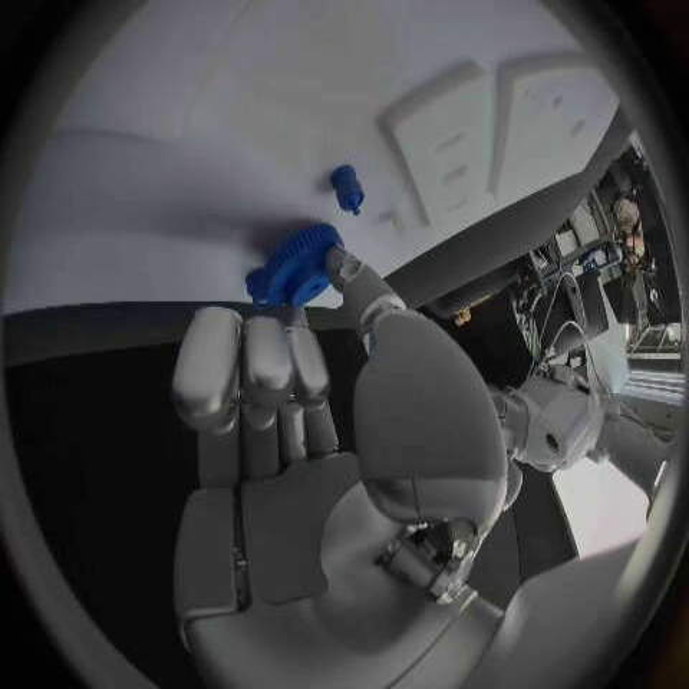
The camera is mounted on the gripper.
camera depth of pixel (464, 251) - 10.3 inches
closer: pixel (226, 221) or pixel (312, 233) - Pixel (226, 221)
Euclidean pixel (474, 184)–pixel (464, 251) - 7.5 inches
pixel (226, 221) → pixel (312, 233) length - 2.0 inches
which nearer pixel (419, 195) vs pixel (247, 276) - Pixel (419, 195)
